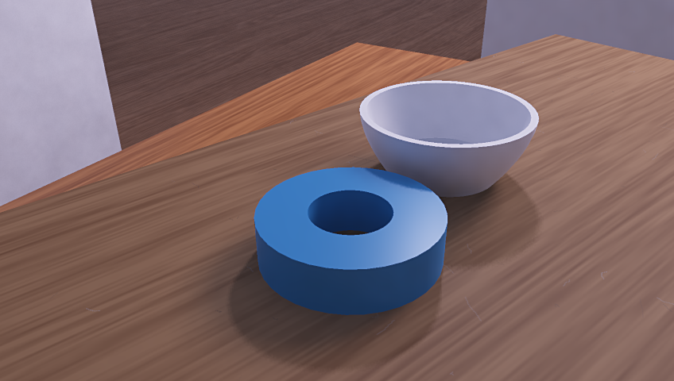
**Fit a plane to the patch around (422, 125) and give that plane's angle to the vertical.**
30 degrees

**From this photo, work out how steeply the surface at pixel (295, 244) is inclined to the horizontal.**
0 degrees

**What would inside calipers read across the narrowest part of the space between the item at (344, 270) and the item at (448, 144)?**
0.9 cm

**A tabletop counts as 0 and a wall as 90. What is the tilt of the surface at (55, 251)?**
0 degrees

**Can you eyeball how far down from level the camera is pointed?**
30 degrees

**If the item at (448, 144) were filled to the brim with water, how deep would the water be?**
2.6 cm

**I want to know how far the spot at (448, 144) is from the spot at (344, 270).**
8.1 cm

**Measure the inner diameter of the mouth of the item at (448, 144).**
7.4 cm

